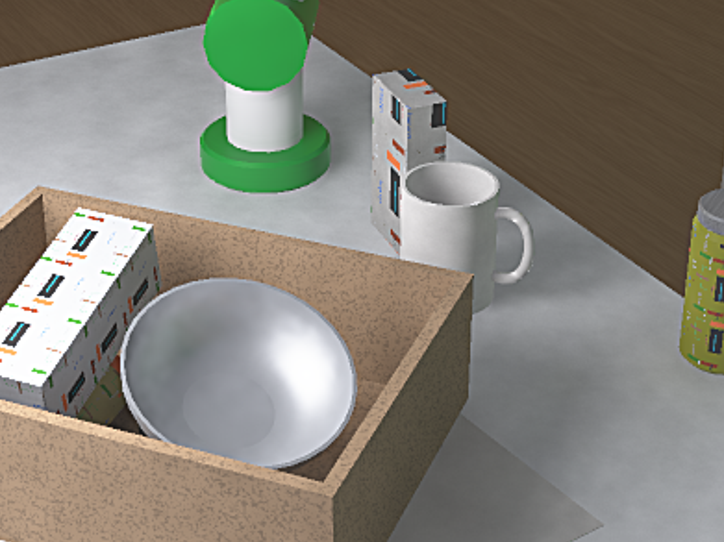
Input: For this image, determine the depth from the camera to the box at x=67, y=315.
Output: 1.27 meters
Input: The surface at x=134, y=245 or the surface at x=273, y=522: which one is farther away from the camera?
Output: The surface at x=134, y=245
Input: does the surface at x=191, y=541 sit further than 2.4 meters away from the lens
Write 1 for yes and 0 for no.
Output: 0
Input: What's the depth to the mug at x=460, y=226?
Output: 1.46 meters
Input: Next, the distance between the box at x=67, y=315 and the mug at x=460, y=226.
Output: 0.37 meters
